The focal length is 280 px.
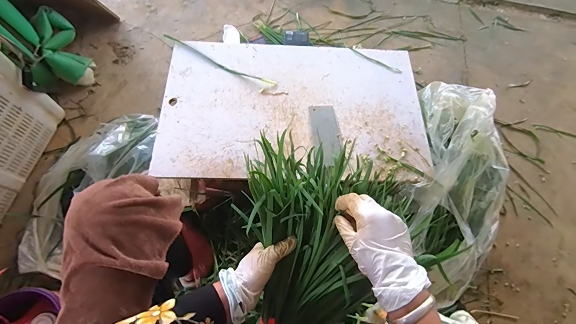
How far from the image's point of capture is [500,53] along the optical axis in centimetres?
123.9

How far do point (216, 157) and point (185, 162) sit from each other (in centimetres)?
7.0

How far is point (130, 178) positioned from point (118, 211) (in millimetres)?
73

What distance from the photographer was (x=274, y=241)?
0.442m

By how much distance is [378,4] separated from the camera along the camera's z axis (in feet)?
4.333

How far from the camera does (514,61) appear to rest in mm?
1223

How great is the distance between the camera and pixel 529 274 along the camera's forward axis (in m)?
0.893

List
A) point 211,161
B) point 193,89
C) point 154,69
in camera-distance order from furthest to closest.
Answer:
1. point 154,69
2. point 193,89
3. point 211,161

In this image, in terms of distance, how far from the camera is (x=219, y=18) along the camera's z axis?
124.1cm

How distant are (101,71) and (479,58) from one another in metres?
1.588

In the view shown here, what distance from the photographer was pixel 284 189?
1.448ft

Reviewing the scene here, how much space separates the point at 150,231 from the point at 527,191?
1.207 meters

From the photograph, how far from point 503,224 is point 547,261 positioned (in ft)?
0.534

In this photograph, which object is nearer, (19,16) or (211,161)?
(211,161)

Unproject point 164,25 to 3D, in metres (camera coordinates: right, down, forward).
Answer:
(-0.526, -0.583, 1.193)

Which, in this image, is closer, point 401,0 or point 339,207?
point 339,207

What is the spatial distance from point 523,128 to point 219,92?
3.859 ft

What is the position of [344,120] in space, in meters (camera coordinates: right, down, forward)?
(0.145, -0.107, 0.717)

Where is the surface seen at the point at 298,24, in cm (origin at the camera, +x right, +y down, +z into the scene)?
(4.6, -61.7, 125.4)

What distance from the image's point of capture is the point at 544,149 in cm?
107.4

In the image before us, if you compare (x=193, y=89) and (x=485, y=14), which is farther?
(x=485, y=14)

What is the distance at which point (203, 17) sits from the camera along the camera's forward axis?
1234mm

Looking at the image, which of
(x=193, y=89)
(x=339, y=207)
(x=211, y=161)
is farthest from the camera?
(x=193, y=89)
